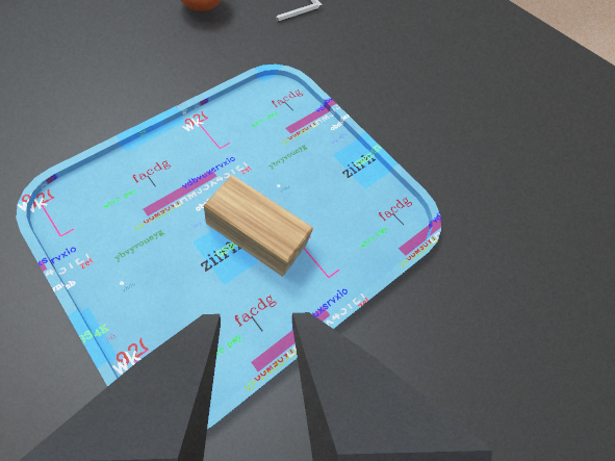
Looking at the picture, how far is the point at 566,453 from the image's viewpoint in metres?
0.317

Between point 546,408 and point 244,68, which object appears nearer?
point 546,408

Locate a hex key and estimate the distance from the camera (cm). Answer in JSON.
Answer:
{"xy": [301, 10], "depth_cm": 47.7}

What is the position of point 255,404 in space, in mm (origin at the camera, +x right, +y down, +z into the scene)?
(-38, 124, 294)

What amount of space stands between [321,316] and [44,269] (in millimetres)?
217

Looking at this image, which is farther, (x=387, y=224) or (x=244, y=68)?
(x=244, y=68)

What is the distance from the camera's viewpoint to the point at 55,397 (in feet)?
0.893

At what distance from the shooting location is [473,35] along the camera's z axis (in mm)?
509

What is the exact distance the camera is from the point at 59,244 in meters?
0.315

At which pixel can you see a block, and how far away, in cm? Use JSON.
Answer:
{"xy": [257, 225], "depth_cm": 31.3}

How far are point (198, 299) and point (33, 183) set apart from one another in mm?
173

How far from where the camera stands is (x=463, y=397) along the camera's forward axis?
32.2cm

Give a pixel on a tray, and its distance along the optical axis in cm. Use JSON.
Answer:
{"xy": [178, 269], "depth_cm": 32.3}

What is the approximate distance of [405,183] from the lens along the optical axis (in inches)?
15.40

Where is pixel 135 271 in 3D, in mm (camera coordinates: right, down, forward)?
(-137, 32, 317)

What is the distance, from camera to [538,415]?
0.326 metres

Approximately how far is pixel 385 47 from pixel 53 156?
36.9 cm

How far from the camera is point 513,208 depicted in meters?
0.406

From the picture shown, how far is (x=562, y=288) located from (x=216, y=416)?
304 millimetres
